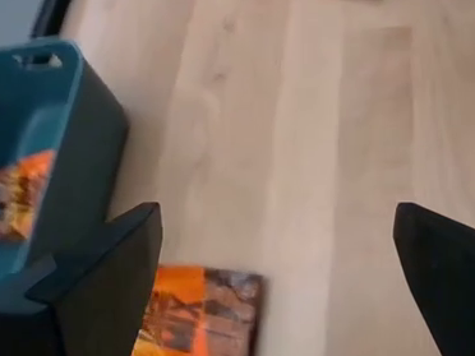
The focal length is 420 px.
Prompt: If the bin at (98, 132) were pushed directly toward the centre of the photo, which way would it move in the image, right or left?
(A) right
(B) left
Response: (A)

Prompt: If the wrist camera were remounted upside down, on which side of the gripper would the orange-and-dark packet at (192, 319) show up in its photos, right or left?
(A) right
(B) left
Response: (A)

Prompt: If this photo were flipped horizontally, would the orange-and-dark packet at (192, 319) appear on the left or right side of the gripper?
(A) right
(B) left
Response: (A)

